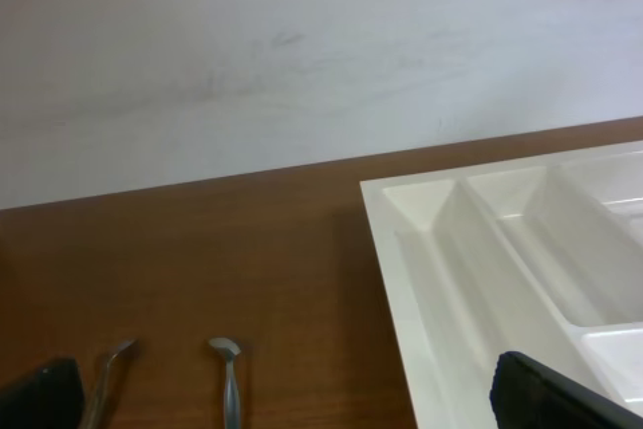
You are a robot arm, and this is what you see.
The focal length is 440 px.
Operator: Which arrow key, left or right, moves a cursor on this image from the thin metal utensil at (99, 392) toward the shiny metal spoon at (225, 345)?
Robot: Right.
Operator: Turn this picture upside down. Is the shiny metal spoon at (225, 345) then on the left or right of the thin metal utensil at (99, 392)?
Robot: Left.
